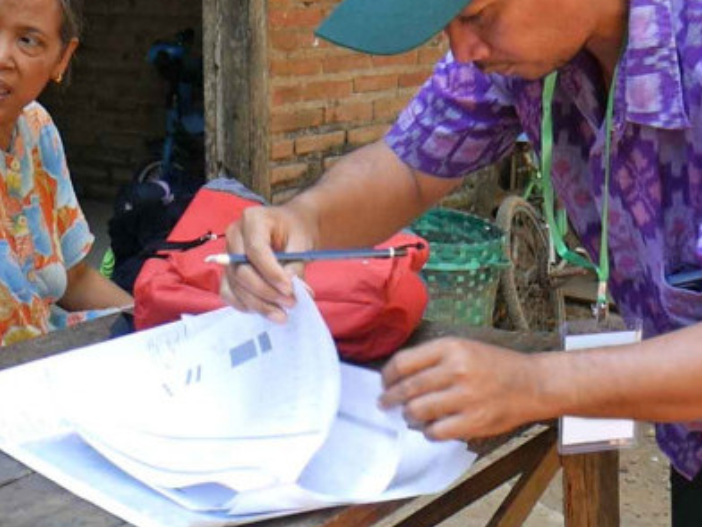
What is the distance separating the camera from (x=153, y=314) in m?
2.04

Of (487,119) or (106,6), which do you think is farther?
(106,6)

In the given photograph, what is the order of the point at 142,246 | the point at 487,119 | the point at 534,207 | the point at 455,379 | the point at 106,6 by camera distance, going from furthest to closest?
the point at 106,6 > the point at 534,207 > the point at 142,246 > the point at 487,119 > the point at 455,379

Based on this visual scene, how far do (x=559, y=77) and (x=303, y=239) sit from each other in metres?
0.42

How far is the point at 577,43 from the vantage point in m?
1.58

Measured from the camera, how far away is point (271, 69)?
4585mm

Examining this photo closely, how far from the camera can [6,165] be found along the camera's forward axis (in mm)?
2466

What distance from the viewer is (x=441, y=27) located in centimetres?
140

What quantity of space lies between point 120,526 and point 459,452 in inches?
19.0

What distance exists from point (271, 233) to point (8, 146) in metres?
0.90

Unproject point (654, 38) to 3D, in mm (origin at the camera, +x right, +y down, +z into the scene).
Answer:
(358, -265, 1545)

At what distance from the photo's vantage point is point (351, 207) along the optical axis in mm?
2002

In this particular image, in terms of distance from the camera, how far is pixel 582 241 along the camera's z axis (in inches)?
73.9

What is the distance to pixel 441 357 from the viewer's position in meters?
1.51

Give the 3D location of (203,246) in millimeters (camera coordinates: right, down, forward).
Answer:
(-238, -27, 2094)

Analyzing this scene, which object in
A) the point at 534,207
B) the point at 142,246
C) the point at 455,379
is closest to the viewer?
the point at 455,379

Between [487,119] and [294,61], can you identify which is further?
[294,61]

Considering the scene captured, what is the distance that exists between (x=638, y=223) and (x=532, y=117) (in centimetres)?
26

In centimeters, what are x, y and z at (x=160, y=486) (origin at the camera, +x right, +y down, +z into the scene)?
(-22, 26, 153)

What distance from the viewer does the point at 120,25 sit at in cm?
799

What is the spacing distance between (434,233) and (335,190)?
310cm

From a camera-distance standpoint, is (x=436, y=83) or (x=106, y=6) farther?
(x=106, y=6)

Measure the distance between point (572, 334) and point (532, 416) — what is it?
0.27 metres
